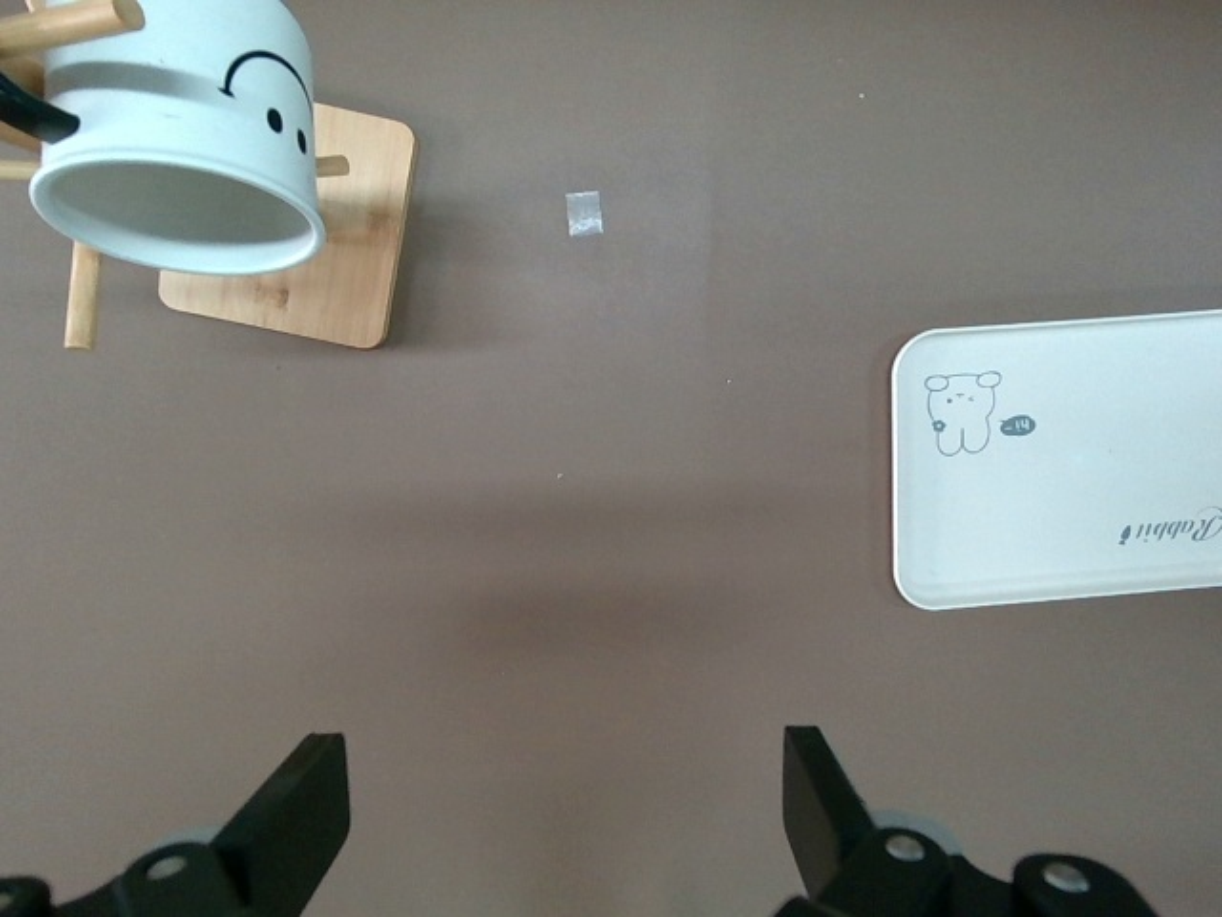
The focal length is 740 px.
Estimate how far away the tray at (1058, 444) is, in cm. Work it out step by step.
Physical size ≈ 21.7 cm
Opposite edges: (1049, 324), (1068, 597)
Size in the image = √((1068 − 1049)² + (597 − 324)²) = 274 px
Depth = focal length × physical size / size in the image = 740 × 21.7 / 274 = 58.6 cm
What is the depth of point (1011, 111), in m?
0.533
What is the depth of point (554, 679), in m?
0.585
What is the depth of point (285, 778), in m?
0.129
